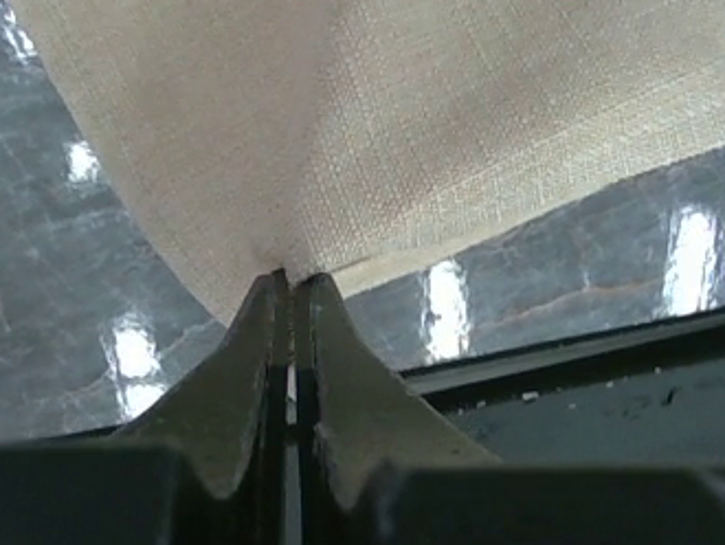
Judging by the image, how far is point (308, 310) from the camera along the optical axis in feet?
0.414

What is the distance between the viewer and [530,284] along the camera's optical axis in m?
0.283

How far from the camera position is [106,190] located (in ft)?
0.756

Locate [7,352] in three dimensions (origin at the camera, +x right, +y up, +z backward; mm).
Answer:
(-106, -24, -254)

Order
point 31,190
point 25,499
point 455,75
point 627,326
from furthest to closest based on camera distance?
1. point 627,326
2. point 31,190
3. point 455,75
4. point 25,499

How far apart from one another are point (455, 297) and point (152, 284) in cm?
9.6

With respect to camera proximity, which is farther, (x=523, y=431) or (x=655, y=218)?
(x=523, y=431)

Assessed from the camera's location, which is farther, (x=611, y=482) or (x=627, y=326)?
(x=627, y=326)

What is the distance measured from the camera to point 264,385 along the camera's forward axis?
97mm

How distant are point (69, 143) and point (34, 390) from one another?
86 mm

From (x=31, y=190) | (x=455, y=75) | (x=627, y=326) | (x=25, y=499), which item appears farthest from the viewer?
(x=627, y=326)

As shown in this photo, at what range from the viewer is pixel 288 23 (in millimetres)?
181

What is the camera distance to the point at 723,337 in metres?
0.320

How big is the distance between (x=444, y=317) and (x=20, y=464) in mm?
253

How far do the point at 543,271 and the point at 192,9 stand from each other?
0.482ft

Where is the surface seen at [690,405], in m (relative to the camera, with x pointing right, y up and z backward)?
(0.121, -0.048, -0.333)

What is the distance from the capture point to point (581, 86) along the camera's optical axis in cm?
19.5

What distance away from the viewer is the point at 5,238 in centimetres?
23.2

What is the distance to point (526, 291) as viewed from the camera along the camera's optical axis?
284 millimetres

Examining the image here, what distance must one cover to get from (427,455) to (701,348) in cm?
26.8

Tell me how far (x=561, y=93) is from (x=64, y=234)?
5.42 inches

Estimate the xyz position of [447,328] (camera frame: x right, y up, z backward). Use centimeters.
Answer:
(2.7, -1.8, -28.6)

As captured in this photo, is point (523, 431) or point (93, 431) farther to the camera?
point (523, 431)
